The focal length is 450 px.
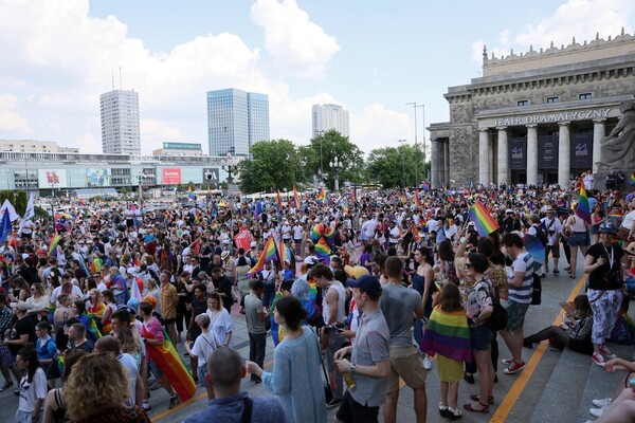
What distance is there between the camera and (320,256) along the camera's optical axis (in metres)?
11.8

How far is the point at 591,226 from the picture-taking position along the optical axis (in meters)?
11.8

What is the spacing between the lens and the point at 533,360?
21.9 feet

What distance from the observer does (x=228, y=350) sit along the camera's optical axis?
2.82 meters

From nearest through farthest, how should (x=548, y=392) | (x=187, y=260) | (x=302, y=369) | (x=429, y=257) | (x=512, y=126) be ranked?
1. (x=302, y=369)
2. (x=548, y=392)
3. (x=429, y=257)
4. (x=187, y=260)
5. (x=512, y=126)

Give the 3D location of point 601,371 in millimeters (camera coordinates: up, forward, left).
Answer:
(-2007, 5633, -3557)

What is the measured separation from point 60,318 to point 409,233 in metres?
9.95

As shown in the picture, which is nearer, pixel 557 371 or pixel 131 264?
pixel 557 371

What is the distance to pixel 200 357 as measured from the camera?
627 cm

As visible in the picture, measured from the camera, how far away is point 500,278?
5672 mm

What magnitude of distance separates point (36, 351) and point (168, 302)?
2.44 meters

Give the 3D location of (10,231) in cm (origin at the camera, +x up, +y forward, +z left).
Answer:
(-65, 1495, 1021)

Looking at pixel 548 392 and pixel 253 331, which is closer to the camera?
pixel 548 392

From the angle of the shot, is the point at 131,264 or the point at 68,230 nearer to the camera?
the point at 131,264

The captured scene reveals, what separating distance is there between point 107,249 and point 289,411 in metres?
13.3

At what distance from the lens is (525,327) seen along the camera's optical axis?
26.1ft

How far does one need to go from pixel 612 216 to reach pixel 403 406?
34.5 ft

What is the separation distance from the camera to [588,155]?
149 ft

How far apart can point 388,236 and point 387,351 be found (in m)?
14.3

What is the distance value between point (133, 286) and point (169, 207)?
38.4m

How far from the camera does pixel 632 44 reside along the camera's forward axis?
54594 millimetres

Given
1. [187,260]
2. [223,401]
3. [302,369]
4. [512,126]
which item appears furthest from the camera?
[512,126]

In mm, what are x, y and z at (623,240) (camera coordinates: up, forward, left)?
(-644, 9953, -6777)
